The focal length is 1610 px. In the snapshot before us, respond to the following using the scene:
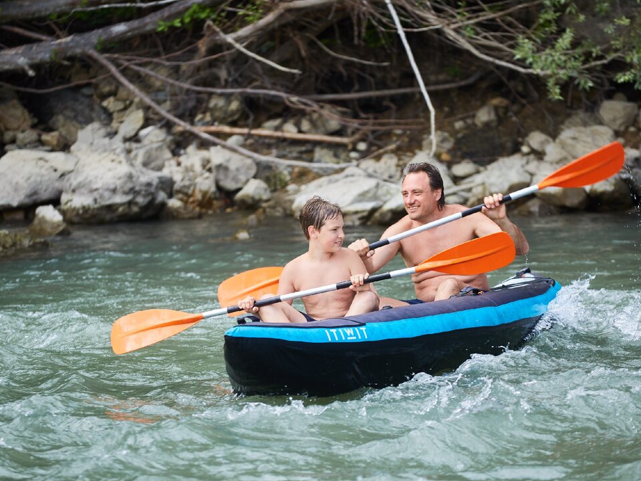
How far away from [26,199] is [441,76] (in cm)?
575

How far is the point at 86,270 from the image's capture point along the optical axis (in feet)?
46.1

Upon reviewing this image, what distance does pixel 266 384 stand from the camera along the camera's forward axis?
6.80 metres

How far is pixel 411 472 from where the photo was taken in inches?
216

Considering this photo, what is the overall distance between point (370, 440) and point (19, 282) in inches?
300

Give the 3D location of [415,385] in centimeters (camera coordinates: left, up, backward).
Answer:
(-42, -64, -714)

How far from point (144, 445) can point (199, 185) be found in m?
14.0

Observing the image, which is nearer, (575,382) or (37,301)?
(575,382)

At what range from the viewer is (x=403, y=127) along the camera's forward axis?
1955 centimetres

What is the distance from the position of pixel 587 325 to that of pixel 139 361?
2.65 metres

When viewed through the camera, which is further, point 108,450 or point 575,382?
point 575,382

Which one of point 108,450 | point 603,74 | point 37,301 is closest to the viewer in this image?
point 108,450

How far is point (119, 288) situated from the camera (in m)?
12.8

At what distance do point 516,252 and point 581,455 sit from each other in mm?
3557

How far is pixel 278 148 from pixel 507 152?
123 inches

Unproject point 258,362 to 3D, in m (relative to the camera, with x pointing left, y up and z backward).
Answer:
(0.25, -0.50, -6.60)

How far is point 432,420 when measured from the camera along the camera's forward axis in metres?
6.33

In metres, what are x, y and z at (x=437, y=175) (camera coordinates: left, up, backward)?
(-0.64, 0.35, -8.75)

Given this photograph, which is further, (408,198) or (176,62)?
(176,62)

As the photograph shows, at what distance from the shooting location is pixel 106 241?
16.7m

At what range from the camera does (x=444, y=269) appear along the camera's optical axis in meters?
8.29

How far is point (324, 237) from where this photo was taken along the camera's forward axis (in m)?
7.55

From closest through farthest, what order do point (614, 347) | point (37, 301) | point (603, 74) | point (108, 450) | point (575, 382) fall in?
point (108, 450), point (575, 382), point (614, 347), point (37, 301), point (603, 74)
